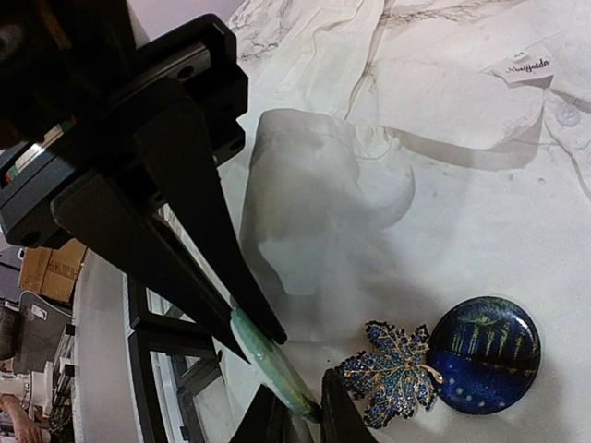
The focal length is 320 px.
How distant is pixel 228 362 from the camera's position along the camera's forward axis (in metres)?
0.156

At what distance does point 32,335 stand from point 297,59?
174.1 cm

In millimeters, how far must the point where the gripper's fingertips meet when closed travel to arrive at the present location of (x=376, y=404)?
39

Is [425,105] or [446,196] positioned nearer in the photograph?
[446,196]

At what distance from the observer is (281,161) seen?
0.139 meters

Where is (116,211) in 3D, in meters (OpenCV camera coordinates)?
(-0.050, -0.002, 0.077)

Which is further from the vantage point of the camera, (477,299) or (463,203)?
(463,203)

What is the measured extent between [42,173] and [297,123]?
0.362 ft

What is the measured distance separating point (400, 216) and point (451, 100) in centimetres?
6.5

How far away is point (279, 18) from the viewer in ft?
1.092

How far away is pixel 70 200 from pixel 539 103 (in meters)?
0.178

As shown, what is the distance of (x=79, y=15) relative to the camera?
2.9 cm

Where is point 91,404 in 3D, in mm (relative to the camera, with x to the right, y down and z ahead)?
(-362, 327, 408)

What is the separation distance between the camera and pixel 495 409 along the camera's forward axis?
0.259 ft

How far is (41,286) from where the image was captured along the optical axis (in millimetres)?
692

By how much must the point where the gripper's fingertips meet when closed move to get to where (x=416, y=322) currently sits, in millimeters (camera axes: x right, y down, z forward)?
(46, -12, 21)

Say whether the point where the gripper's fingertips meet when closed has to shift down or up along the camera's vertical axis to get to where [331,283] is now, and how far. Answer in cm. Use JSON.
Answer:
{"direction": "up", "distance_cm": 2.4}

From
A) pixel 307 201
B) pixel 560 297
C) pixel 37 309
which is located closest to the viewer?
pixel 560 297

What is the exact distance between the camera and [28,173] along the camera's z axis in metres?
0.071

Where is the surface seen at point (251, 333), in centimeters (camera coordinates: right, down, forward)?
(-1.3, 3.3, 8.7)

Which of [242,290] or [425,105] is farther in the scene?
[425,105]

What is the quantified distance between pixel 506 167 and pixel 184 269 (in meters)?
0.126

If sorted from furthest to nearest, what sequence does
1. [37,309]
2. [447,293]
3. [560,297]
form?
[37,309]
[447,293]
[560,297]

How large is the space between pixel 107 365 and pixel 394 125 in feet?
1.623

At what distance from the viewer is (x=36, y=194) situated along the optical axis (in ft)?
0.232

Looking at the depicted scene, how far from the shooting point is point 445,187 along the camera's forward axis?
0.420 feet

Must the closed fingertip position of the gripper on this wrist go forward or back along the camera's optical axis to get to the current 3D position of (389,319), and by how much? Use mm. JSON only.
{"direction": "forward", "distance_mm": 29}
